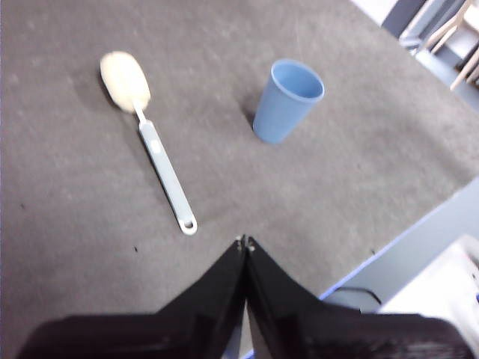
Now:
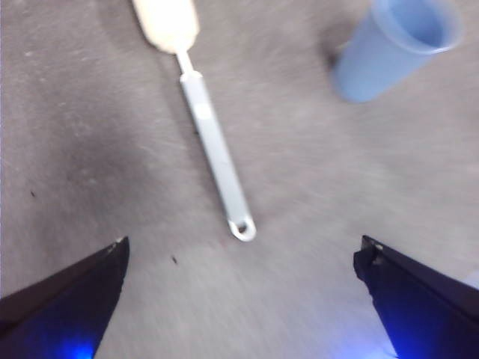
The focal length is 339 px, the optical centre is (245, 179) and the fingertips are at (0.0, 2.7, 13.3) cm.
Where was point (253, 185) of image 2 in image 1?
[195, 198]
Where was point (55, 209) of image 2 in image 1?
[40, 216]
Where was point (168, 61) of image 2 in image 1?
[129, 117]
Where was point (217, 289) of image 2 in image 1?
[170, 268]
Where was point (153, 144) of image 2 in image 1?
[118, 171]
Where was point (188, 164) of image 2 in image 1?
[146, 184]
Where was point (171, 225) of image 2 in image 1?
[132, 225]
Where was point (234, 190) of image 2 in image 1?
[181, 199]
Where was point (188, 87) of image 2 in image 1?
[144, 131]
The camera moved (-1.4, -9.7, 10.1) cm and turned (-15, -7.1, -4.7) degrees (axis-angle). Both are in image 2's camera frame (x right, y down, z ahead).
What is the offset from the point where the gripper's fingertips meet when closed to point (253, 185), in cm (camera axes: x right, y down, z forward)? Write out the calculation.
Same point in image 1: (195, 198)
Lens distortion: small
Without the rotation = (195, 198) rotated by (15, 7.1, 4.7) degrees = (239, 106)
Shift in y = 106 - 185 = -79 px
Pixels from centre = 106 - 179 = -73 px
Depth = (focal length · move down - pixels from centre · move ahead) / shift = (339 · (-9.7) - (-73) · 10.1) / (-79) = (-3288.3 - (-737.3)) / (-79) = -2551 / (-79) = 32.3 cm
Right of the camera = (x - centre x) · depth / focal length = (253 - 245) · 32.3 / 339 = 0.8 cm
Down from the camera = (y - centre y) · depth / focal length = (185 - 179) · 32.3 / 339 = 0.6 cm
Offset = (right, down, depth) - fingertips = (0.8, 0.6, 32.3) - (0.0, 2.7, 13.3) = (0.8, -2.1, 19.0) cm
Would closing now pinch that exact spot? no
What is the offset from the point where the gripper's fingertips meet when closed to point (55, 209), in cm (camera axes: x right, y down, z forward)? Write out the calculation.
Same point in image 1: (40, 216)
Lens distortion: small
Without the rotation = (40, 216) rotated by (15, 7.1, 4.7) degrees = (93, 113)
Shift in y = 113 - 209 = -96 px
Pixels from centre = 113 - 179 = -66 px
Depth = (focal length · move down - pixels from centre · move ahead) / shift = (339 · (-9.7) - (-66) · 10.1) / (-96) = (-3288.3 - (-666.6)) / (-96) = -2621.7 / (-96) = 27.3 cm
Right of the camera = (x - centre x) · depth / focal length = (55 - 245) · 27.3 / 339 = -15.3 cm
Down from the camera = (y - centre y) · depth / focal length = (209 - 179) · 27.3 / 339 = 2.4 cm
Offset = (right, down, depth) - fingertips = (-15.3, 2.4, 27.3) - (0.0, 2.7, 13.3) = (-15.3, -0.3, 14.0) cm
Would closing now pinch that exact spot? no
